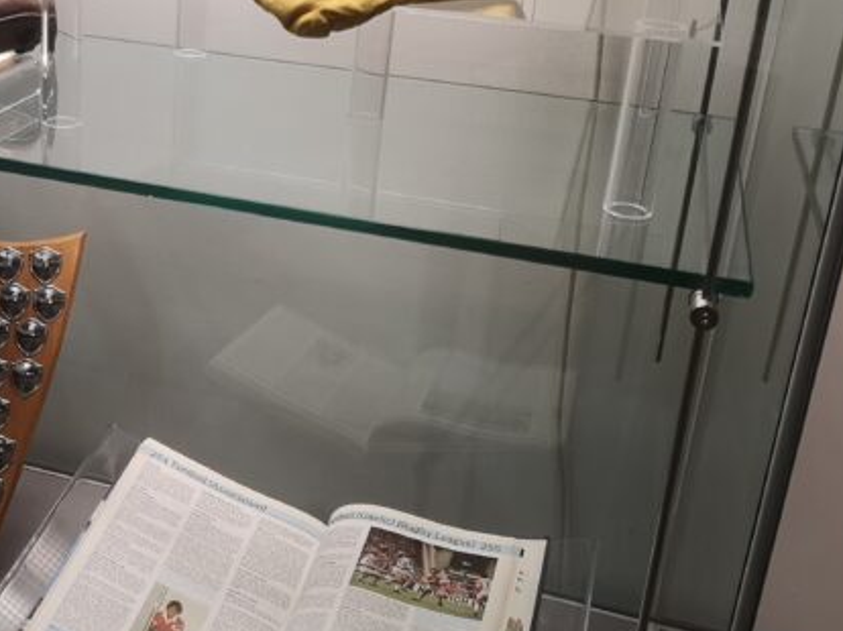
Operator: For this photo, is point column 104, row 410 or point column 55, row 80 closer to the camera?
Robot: point column 55, row 80
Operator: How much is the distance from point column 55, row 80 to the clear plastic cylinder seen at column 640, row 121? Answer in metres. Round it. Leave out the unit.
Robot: 0.5
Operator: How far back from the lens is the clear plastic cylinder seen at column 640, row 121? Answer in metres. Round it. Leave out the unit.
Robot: 1.5
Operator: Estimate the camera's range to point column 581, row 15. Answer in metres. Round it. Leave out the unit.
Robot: 1.4
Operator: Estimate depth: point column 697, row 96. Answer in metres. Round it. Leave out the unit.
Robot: 1.4
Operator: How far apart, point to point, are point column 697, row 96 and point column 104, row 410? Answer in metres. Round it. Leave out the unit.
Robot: 0.8
